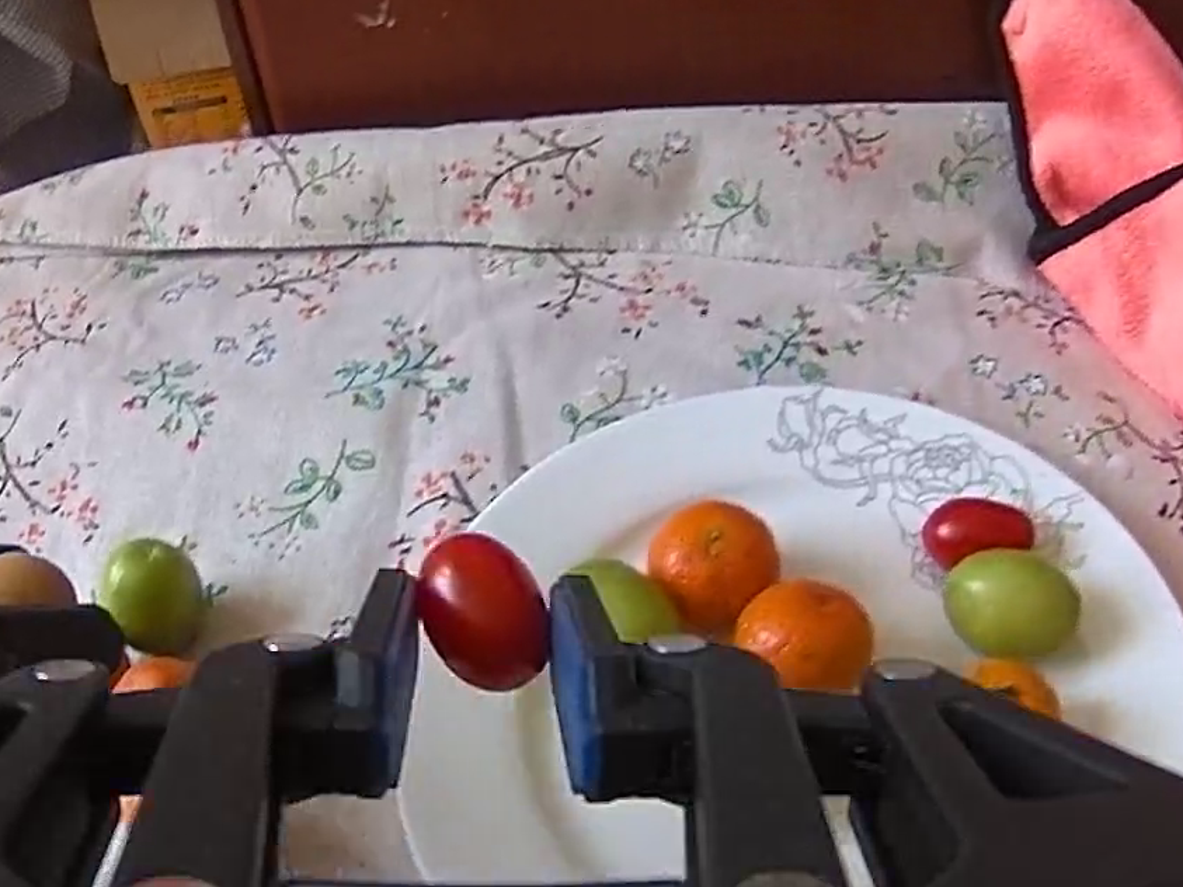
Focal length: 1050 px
Prompt: Please work out how wide the red cherry tomato @ (479, 595) is. Reply in plain English.
Response: Approximately 16 millimetres.

Prompt: Between the white plate and the green fruit @ (1009, 601), which is nearer the lens? Reply in plain English.
Response: It's the green fruit.

Prompt: Measure how far the white plate @ (845, 475) and the red cherry tomato @ (479, 595) are from each other. Reply in plain English.
Response: Looks like 193 millimetres.

